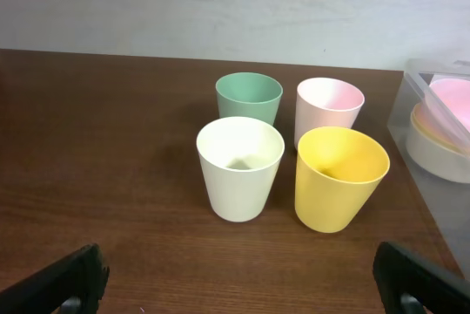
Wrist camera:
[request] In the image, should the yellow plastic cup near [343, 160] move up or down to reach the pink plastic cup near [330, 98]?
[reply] up
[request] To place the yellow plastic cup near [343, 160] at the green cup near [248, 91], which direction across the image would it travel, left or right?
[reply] left
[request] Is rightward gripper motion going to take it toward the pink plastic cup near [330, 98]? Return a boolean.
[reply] True
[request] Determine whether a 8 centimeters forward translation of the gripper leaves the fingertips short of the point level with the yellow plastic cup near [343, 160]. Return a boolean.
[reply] True
